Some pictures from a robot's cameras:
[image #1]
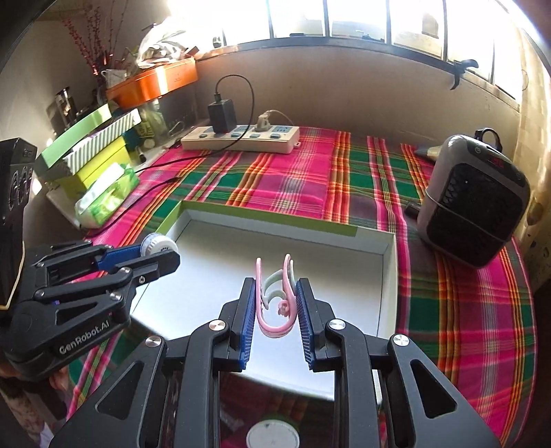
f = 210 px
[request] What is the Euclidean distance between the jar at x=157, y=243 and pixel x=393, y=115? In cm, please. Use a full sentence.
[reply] The straight-line distance between the jar at x=157, y=243 and pixel x=393, y=115 is 51.7 cm.
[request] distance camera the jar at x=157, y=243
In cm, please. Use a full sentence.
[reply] The range from the camera to the jar at x=157, y=243 is 13.8 cm.
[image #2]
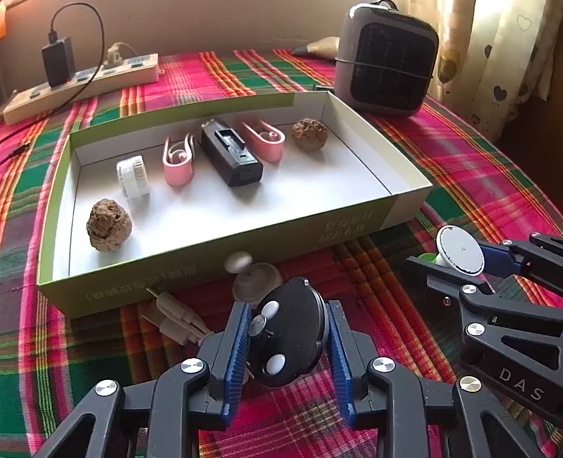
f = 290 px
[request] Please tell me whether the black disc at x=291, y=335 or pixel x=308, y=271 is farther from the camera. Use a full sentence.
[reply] As for the black disc at x=291, y=335 and pixel x=308, y=271, the farther away is pixel x=308, y=271.
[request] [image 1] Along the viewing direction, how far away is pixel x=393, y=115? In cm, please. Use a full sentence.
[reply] Relative to the camera, pixel x=393, y=115 sits at a depth of 38.3 cm.
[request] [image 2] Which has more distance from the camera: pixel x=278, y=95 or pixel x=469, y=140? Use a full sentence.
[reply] Of pixel x=469, y=140 and pixel x=278, y=95, the more distant from the viewpoint is pixel x=469, y=140.
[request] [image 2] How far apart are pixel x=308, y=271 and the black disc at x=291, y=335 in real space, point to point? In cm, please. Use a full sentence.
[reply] The real-world distance between pixel x=308, y=271 and the black disc at x=291, y=335 is approximately 6.7 cm.
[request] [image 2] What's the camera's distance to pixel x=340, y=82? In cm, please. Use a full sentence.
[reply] Along the camera's viewing axis, pixel x=340, y=82 is 29.7 cm out.
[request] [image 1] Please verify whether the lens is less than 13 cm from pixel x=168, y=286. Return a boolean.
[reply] False
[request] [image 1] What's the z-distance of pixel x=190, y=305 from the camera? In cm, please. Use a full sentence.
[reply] The camera's distance to pixel x=190, y=305 comes out to 18.6 cm.
